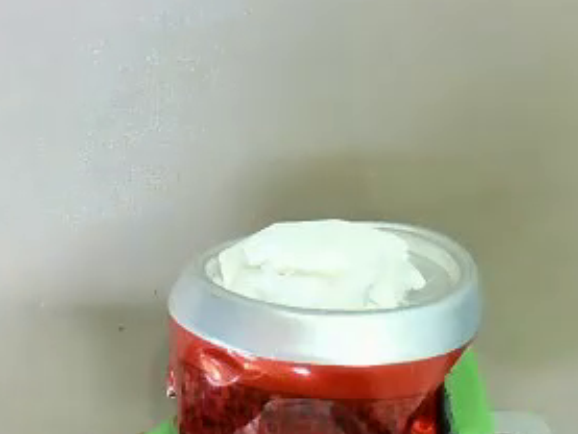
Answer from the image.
Estimate the real-world distance between the point at column 153, row 374 and the point at column 205, row 111. (Unit: meters)
Answer: 0.065 m
Need to know if the point at column 111, row 3 is further from the camera than the point at column 153, row 374. (yes/no)
Answer: no
How far is the point at column 205, row 111 from where the picture was taken in meters?
Answer: 0.151 m
Find the depth of the point at column 495, row 226. (Unit: meters)
Answer: 0.162 m
Could you estimate how far the point at column 99, row 266 is from the camera in meters?
Answer: 0.163 m
Please tell me the depth of the point at column 270, row 88 as seen from the camera. (Unit: meters)
Answer: 0.149 m
Calculate the distance from the point at column 1, row 88 to the point at column 99, row 266. (Unit: meters)
Answer: 0.044 m
